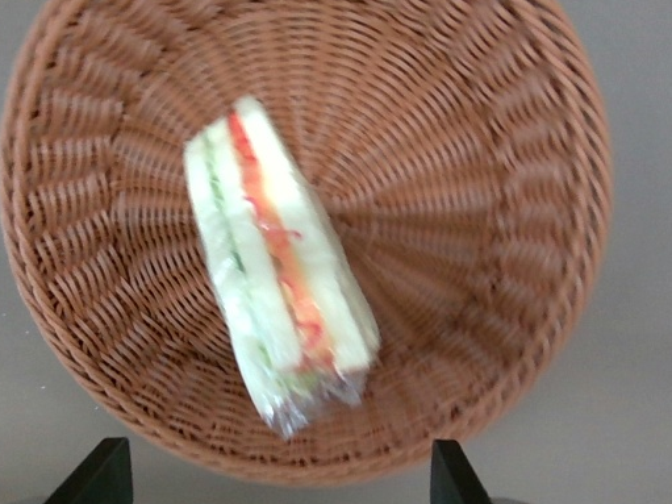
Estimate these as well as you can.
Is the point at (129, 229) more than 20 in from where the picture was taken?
No
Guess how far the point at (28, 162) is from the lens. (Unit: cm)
Approximately 24.4 cm
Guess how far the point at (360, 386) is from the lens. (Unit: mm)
Approximately 190 mm
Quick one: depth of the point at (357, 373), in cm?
Approximately 18.9 cm
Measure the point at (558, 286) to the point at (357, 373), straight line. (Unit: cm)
Approximately 12.7 cm
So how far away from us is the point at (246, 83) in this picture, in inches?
Approximately 10.8 in
